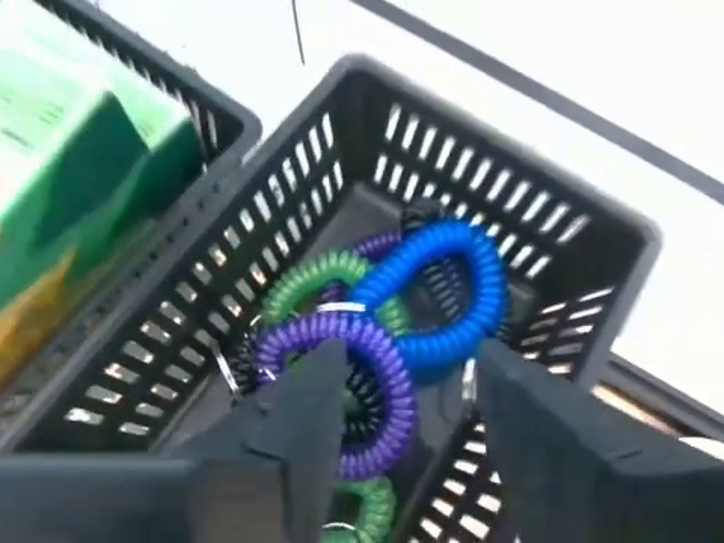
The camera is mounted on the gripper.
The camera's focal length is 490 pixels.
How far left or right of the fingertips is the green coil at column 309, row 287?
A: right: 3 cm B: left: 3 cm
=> B: left: 3 cm
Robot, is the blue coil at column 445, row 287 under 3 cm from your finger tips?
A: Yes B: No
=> B: No
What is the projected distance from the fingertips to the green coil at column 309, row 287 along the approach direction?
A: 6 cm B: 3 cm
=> A: 6 cm
